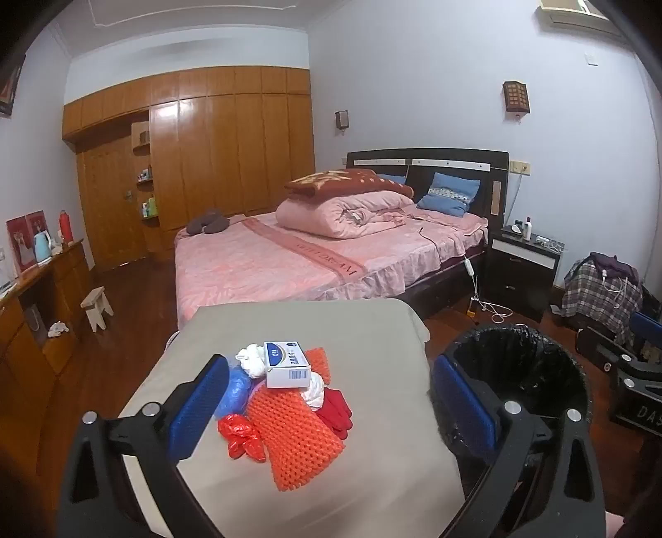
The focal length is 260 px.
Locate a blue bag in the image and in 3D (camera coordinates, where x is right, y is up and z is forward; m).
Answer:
(236, 389), at (-0.138, -0.156, 0.329)

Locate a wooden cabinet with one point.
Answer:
(37,315)

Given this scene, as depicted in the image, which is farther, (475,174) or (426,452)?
(475,174)

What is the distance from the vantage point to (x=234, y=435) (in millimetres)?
273

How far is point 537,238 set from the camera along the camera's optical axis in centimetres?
119.1

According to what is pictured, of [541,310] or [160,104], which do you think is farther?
[160,104]

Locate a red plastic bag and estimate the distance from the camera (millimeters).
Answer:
[242, 437], 273 millimeters

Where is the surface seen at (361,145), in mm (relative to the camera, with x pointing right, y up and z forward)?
(349, 1555, 2563)

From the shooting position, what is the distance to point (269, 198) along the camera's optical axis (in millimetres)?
3292

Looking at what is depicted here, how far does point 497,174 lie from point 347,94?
206.2 cm

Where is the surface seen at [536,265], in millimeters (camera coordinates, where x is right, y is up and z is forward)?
(1206, 97, 1123)

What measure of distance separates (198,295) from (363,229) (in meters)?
0.90

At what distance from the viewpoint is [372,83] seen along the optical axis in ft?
6.88

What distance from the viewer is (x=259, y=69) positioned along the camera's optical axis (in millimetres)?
2424

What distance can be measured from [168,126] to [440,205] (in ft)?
10.15

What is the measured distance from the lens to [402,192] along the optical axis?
1461 mm

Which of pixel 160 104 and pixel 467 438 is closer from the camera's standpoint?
pixel 467 438

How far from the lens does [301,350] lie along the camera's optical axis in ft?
1.16

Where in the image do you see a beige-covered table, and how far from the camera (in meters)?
(372,435), 0.305 meters

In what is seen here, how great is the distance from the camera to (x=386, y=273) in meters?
1.09

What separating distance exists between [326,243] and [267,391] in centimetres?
101.8
